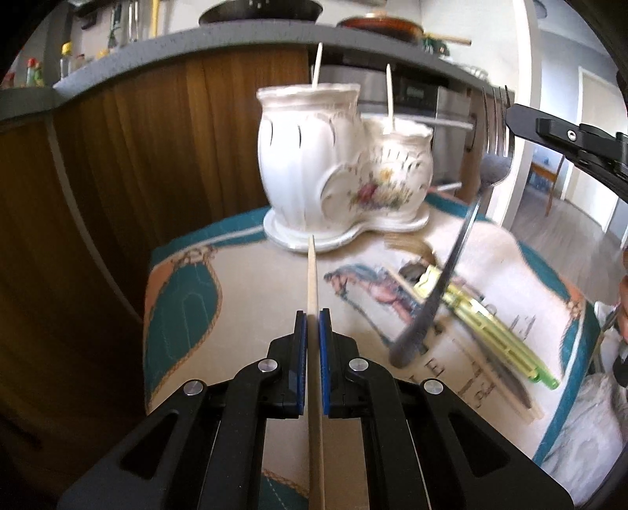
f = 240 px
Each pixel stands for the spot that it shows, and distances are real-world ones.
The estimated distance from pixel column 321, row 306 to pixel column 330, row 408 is 121 mm.
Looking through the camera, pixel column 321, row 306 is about 185 mm away.
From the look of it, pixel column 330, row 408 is 65 mm from the camera.
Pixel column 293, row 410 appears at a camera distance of 66 mm.
